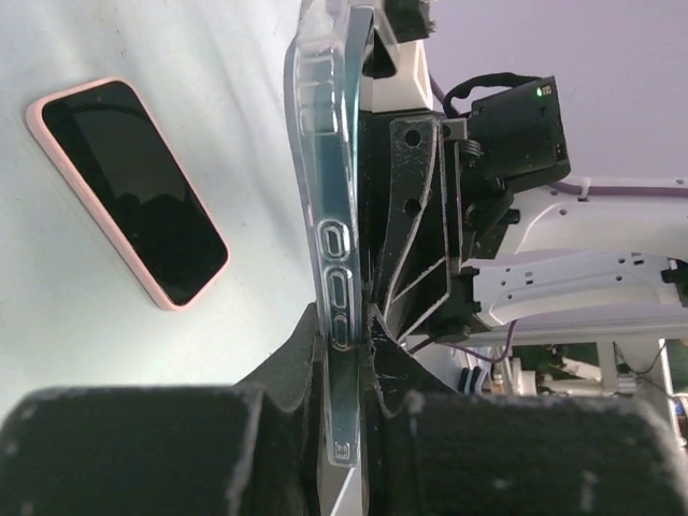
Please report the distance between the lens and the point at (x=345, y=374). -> 8.5cm.
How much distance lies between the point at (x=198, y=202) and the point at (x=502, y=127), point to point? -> 22.0cm.
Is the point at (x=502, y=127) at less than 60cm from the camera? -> Yes.
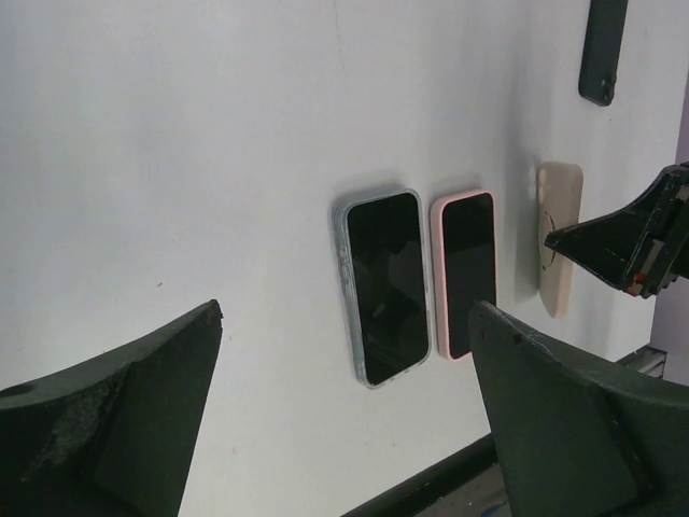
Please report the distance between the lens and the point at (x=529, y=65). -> 40.4cm.
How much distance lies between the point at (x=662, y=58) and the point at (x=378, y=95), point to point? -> 52.4cm.
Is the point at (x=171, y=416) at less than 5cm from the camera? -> No.
